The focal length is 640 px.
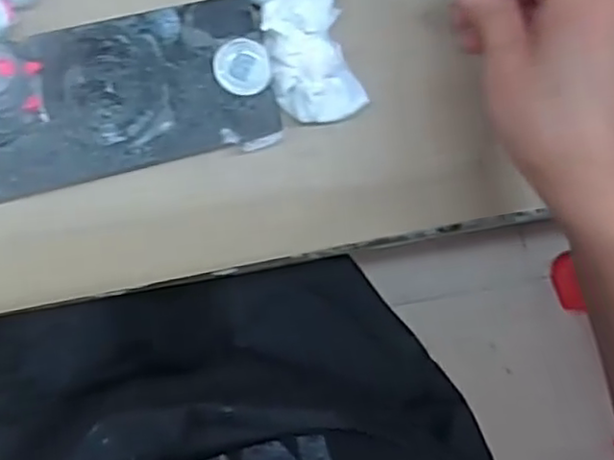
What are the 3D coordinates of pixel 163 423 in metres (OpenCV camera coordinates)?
(-0.080, 0.104, 0.356)

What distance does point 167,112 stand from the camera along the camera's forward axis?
0.299 m

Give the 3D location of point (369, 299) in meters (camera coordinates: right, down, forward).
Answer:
(0.043, 0.050, 0.517)

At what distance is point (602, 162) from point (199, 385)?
233 millimetres

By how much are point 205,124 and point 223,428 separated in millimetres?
165

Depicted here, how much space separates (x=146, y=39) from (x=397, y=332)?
30.8 centimetres

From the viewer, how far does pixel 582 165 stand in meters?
0.304

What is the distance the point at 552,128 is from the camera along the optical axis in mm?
301

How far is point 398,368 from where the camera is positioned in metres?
0.472

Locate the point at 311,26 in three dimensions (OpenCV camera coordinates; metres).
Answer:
(0.002, -0.102, 0.317)

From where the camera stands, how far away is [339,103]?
334mm

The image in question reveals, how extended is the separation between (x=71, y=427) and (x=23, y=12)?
0.769 feet

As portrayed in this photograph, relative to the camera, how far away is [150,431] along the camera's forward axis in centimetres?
35.5

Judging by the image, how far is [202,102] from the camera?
30.5 cm

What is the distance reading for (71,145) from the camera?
0.928 feet

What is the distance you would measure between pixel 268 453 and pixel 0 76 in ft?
0.718

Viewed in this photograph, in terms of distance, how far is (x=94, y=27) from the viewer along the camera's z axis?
0.289 metres
